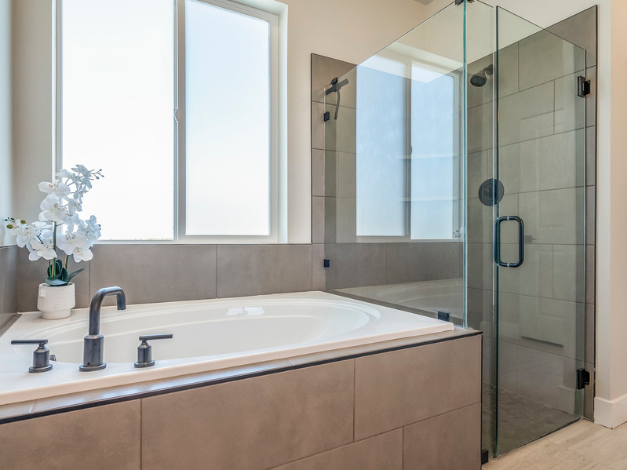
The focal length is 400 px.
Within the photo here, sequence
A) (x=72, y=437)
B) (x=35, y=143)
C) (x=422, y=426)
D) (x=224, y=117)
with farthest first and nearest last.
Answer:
(x=224, y=117), (x=35, y=143), (x=422, y=426), (x=72, y=437)

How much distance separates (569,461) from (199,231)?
2.08m

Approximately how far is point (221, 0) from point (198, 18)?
0.64 ft

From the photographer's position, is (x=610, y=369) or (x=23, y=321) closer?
(x=23, y=321)

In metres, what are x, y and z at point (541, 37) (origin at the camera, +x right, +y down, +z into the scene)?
(1.14, -0.99, 2.01)

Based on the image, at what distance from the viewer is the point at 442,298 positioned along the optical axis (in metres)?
1.74

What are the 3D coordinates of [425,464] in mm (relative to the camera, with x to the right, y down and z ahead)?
(400, 818, 1409)

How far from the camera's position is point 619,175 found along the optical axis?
2028mm

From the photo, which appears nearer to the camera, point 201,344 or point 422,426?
point 422,426

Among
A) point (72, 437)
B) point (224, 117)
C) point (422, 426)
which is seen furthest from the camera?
point (224, 117)

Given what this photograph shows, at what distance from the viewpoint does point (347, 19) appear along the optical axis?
2.67 meters

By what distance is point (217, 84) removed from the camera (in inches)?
92.7

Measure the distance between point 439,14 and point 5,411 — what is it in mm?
2068

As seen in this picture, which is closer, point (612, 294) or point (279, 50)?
point (612, 294)

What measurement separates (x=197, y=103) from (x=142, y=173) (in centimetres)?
51

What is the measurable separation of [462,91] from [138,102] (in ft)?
5.33

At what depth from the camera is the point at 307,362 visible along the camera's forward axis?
3.89ft

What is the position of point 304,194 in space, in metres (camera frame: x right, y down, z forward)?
(-0.06, -0.25, 2.51)

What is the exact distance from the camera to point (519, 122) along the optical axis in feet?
6.24

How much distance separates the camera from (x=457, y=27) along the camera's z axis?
5.54 ft

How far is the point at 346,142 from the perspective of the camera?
2433 mm

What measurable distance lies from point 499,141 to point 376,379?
118 cm

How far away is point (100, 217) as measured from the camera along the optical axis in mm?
2027
